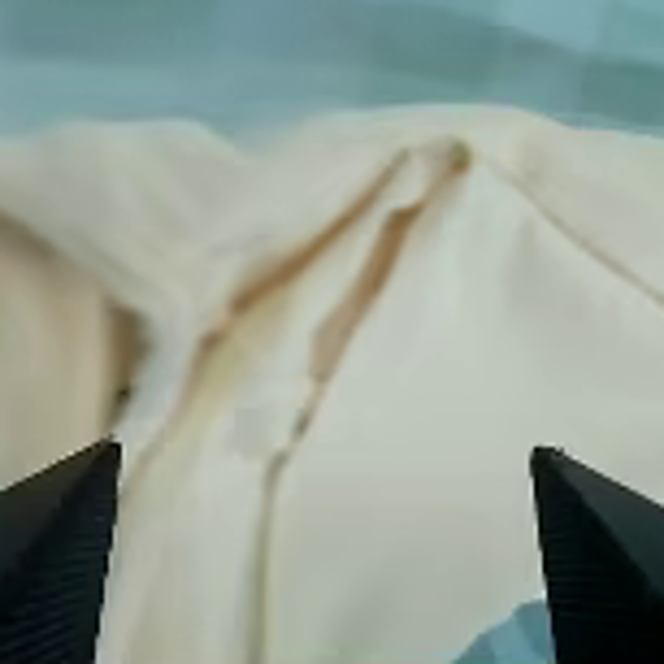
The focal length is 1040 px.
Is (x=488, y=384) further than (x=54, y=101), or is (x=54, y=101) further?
(x=488, y=384)

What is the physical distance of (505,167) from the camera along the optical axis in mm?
279

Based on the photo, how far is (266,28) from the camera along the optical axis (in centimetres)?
21.4

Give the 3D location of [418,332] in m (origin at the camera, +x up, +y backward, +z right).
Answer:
(0.000, -0.286, 0.024)

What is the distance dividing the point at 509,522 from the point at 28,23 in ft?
0.794

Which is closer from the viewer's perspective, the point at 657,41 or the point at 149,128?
the point at 149,128

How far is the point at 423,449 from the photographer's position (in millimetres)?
310

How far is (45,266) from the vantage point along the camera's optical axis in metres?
0.205

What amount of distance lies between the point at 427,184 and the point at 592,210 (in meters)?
0.073

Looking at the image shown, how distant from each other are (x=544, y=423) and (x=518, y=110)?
0.385 ft

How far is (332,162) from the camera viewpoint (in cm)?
24.0

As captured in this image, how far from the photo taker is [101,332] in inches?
8.66

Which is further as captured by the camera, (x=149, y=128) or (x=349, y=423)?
(x=349, y=423)

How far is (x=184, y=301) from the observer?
230 millimetres

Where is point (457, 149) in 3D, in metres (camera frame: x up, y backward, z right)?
(0.046, -0.264, 0.032)

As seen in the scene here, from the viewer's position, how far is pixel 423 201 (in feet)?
0.868

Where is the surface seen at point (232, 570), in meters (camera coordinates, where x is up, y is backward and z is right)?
(-0.064, -0.280, -0.027)

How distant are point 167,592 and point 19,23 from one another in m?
0.149

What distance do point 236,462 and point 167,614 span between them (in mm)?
46

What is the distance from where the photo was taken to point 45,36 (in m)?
0.185

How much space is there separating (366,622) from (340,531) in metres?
0.044
